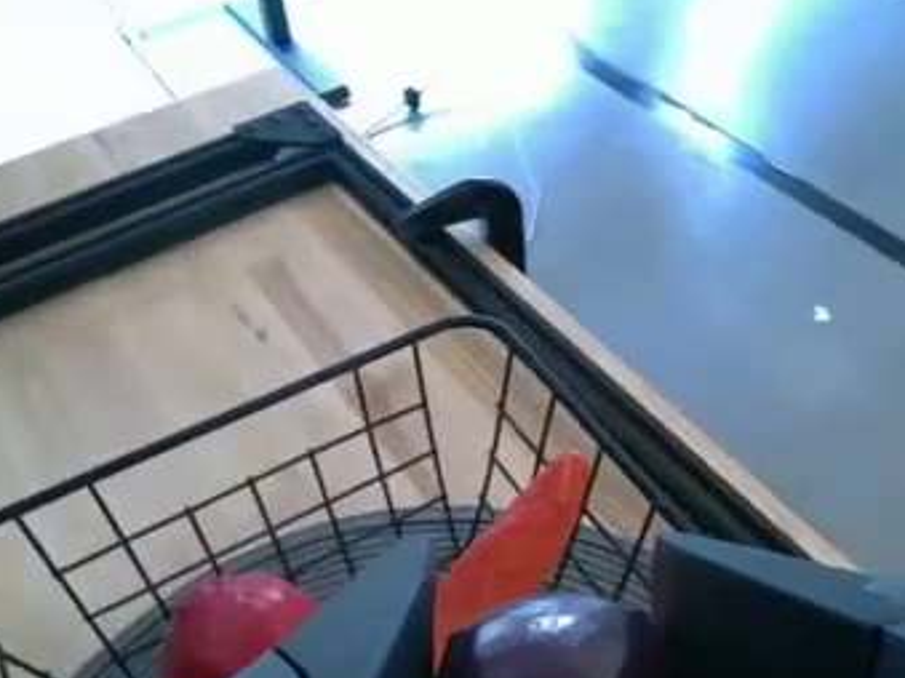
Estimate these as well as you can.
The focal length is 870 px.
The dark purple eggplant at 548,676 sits 23 mm from the gripper's fingertips.
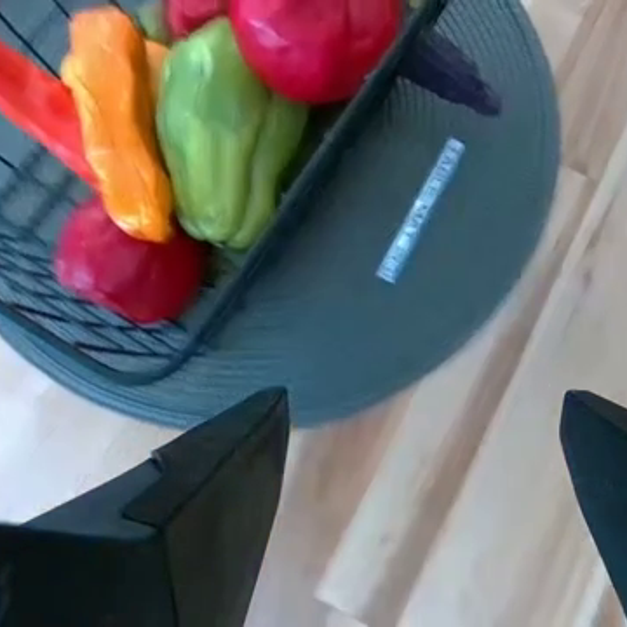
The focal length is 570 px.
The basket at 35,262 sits 297 mm from the gripper's fingertips.
